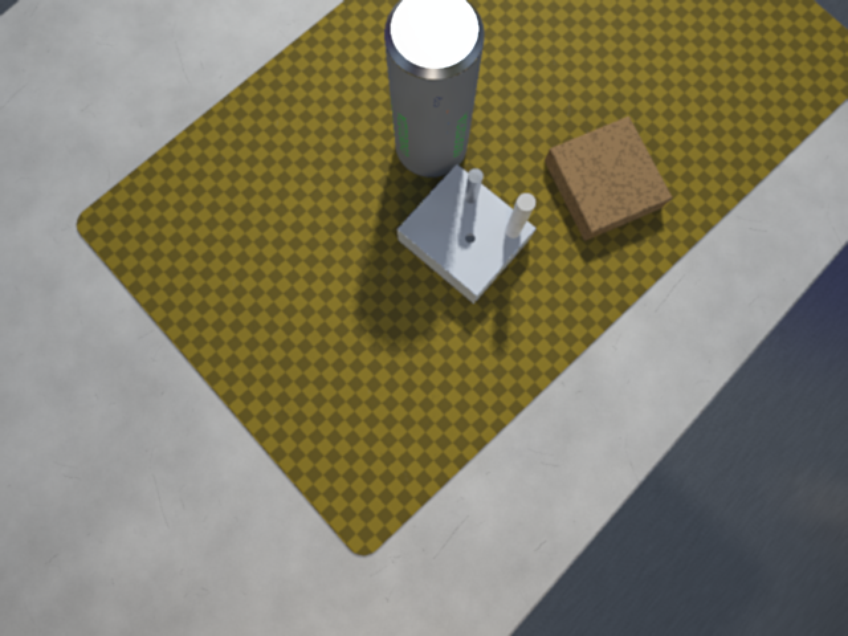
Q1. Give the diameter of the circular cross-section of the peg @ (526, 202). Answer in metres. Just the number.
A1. 0.011

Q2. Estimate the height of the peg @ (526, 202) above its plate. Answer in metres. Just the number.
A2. 0.053

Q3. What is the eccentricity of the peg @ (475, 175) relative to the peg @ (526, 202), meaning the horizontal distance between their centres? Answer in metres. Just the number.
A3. 0.037

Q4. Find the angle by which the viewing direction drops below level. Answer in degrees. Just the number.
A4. 80

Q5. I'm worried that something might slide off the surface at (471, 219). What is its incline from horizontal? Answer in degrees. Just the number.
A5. 0

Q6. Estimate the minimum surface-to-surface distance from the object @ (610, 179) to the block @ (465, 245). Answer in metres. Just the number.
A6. 0.036

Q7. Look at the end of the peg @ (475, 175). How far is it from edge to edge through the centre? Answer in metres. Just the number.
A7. 0.010

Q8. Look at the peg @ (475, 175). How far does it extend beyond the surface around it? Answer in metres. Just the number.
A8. 0.035

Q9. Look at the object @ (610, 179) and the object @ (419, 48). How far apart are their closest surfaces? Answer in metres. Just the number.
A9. 0.058

